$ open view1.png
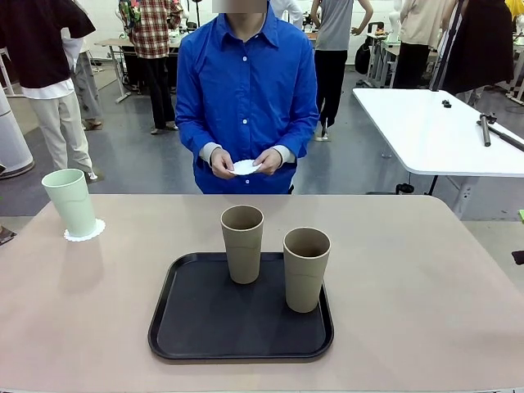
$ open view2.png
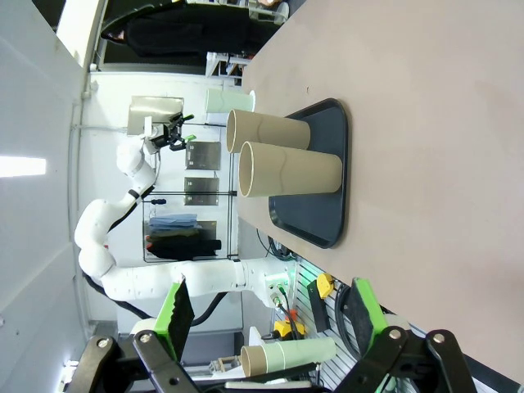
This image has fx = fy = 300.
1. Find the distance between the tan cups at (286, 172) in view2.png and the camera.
About 43.6 cm from the camera.
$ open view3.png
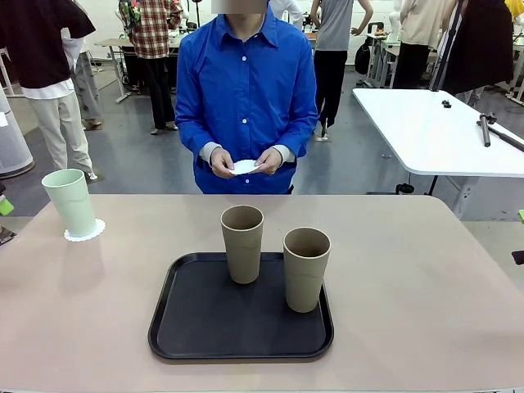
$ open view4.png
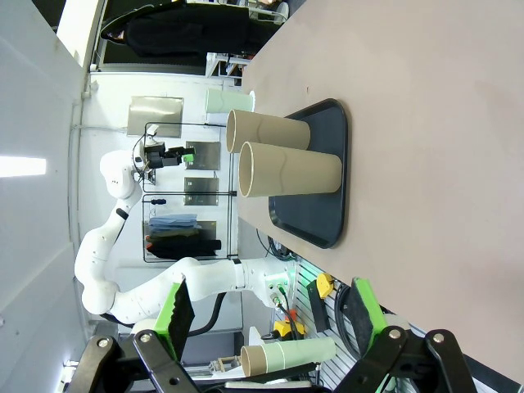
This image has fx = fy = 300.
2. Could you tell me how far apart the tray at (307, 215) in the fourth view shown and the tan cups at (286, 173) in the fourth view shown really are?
My estimate is 18.5 cm.
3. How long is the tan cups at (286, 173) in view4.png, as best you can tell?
That's around 17.1 cm.
